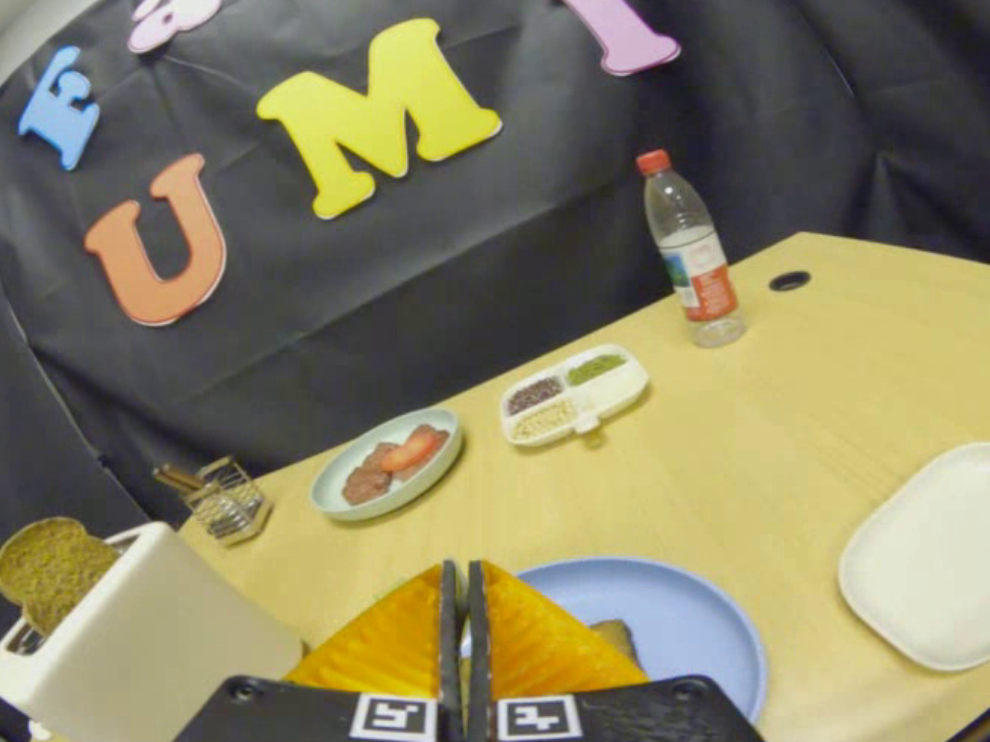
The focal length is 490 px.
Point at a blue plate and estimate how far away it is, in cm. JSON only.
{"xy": [674, 621], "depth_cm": 19.1}
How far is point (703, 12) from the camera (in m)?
0.625
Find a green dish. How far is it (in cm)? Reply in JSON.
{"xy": [386, 465], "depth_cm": 53.8}
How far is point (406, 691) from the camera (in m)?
0.073
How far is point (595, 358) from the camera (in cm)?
58.6
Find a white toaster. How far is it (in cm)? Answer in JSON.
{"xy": [146, 651], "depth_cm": 15.0}
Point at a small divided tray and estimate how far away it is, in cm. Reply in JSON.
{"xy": [571, 394], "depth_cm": 52.2}
